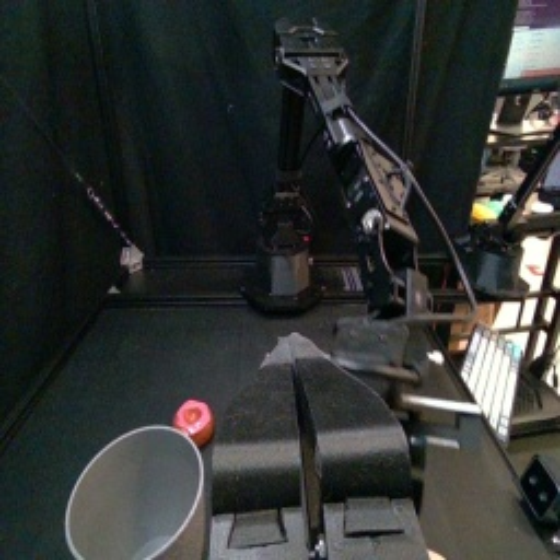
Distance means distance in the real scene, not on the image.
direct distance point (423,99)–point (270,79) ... 43.7 centimeters.
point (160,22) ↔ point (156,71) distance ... 8.9 centimeters.
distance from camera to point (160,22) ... 88.4 centimeters.
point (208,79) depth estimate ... 93.3 centimeters.
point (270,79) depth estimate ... 93.2 centimeters.
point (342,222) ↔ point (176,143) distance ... 51.9 centimeters.
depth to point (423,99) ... 96.7 centimeters.
